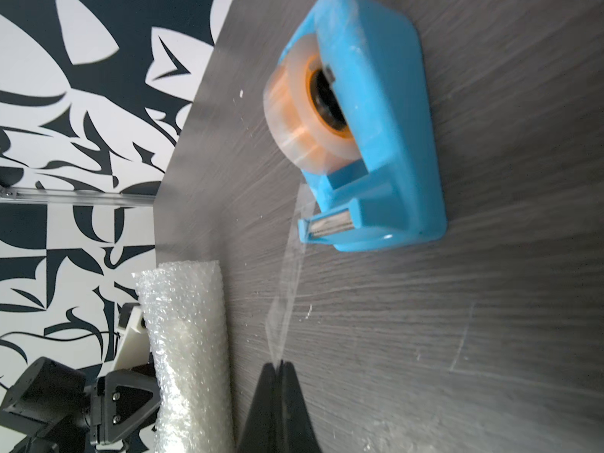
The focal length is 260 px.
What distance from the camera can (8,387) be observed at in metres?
0.614

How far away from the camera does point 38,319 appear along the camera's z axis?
66.9 cm

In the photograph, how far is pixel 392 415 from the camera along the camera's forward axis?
0.129 metres

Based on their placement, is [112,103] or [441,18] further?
[112,103]

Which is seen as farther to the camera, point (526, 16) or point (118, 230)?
point (118, 230)

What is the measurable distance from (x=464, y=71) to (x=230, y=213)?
24.8cm

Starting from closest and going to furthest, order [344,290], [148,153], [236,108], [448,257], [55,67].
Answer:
[448,257] < [344,290] < [236,108] < [55,67] < [148,153]

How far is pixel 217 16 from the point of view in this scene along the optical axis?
334 millimetres

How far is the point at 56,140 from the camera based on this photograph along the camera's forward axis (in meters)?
0.523

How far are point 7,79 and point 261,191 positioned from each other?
18.91 inches

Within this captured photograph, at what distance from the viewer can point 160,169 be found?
0.713 meters

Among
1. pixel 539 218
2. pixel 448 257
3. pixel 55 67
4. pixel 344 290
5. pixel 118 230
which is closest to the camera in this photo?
pixel 539 218

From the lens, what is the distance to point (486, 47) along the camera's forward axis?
0.097 m

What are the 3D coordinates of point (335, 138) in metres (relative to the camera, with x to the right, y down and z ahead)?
(0.013, -0.033, 0.107)

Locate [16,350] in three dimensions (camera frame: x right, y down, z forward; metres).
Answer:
(-0.776, 0.315, 0.634)

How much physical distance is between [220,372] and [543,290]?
286 mm

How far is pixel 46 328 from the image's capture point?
67.5 centimetres

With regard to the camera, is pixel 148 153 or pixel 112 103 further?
pixel 148 153

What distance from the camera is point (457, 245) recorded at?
0.346ft

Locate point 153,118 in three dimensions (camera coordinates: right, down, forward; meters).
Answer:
(-0.304, -0.206, 0.503)

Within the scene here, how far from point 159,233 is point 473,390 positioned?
2.771 feet

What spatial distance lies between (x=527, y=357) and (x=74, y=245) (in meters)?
1.018

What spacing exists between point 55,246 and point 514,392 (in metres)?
1.026
